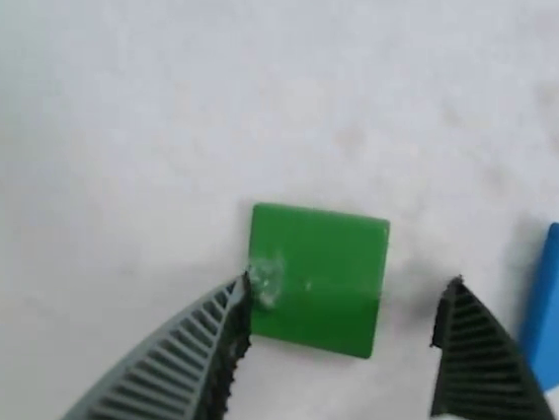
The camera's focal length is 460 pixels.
Input: is the surface at column 10, row 188 further away than 31 cm from cam
(Y/N)
Output: N
Input: what is distance of the green square near column 316, row 276 to the camera
In centimeters, please.
Output: 11.7 cm
Input: what is distance of the surface at column 35, row 266 to the camera
In centimeters, please.
Output: 13.6 cm
Input: Can you tell how far the surface at column 76, row 291 is from the camera in centimeters?
Output: 13.5 cm
Input: Find the depth of the surface at column 89, row 113. In centimeters, please.
Output: 13.1 cm
Input: What distance is the surface at column 366, row 155 from the camera at in centimeters?
Output: 12.3 cm
Input: Checking: how far is the surface at column 183, row 291 from my camera right now in centimeters?
Output: 13.1 cm
Input: For the log: distance between the green square near column 316, row 276 and the surface at column 366, row 155 in centimeters?
Output: 3.5 cm
